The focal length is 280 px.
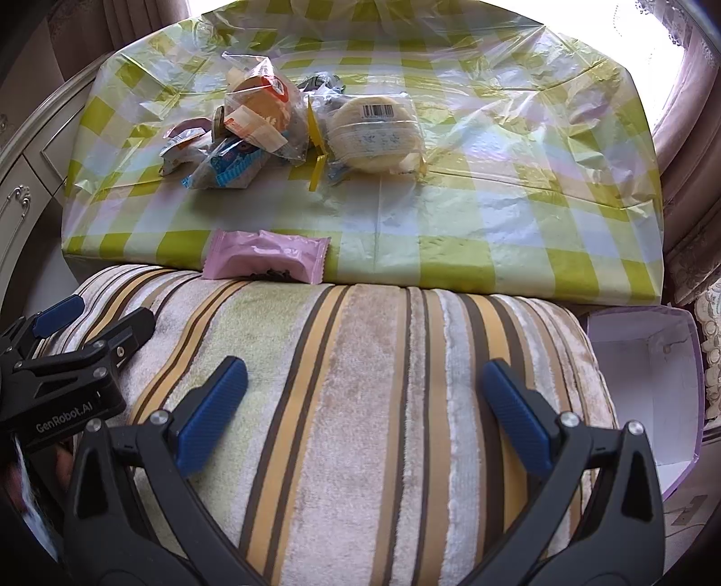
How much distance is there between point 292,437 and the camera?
0.281 ft

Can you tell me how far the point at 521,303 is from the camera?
0.520 feet

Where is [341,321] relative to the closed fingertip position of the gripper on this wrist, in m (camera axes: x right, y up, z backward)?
(-0.012, 0.017, -0.001)

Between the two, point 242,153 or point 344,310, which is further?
point 242,153

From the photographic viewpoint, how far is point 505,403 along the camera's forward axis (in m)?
0.086

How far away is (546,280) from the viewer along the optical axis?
18.3cm

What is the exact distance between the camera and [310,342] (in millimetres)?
120

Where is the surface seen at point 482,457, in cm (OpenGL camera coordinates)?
(4.4, -6.6, -8.2)

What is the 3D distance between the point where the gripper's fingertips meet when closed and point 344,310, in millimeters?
26

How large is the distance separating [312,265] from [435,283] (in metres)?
0.084

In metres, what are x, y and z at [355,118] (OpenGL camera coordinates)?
(-0.007, 0.126, -0.188)

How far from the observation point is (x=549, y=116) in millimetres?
292

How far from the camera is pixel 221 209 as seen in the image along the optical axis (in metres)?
0.215

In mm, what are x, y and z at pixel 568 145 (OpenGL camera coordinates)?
(279, 186, -270)

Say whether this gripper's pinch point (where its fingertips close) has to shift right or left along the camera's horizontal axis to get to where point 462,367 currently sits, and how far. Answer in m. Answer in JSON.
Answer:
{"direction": "right", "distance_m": 0.041}

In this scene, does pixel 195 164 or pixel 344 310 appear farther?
pixel 195 164

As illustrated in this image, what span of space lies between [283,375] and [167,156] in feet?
0.886

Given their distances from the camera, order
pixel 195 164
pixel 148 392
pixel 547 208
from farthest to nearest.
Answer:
pixel 195 164
pixel 547 208
pixel 148 392

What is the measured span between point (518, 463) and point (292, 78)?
20.37 inches

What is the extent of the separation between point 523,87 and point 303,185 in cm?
41.2

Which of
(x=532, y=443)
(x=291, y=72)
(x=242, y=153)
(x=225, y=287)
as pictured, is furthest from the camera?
(x=291, y=72)

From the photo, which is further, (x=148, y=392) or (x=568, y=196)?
(x=568, y=196)

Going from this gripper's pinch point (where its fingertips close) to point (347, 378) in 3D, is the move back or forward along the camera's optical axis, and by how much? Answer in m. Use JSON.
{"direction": "back", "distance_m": 0.023}

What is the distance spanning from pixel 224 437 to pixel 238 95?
8.01 inches

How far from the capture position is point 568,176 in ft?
0.801

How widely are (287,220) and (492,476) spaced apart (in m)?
0.208

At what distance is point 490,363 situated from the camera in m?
0.102
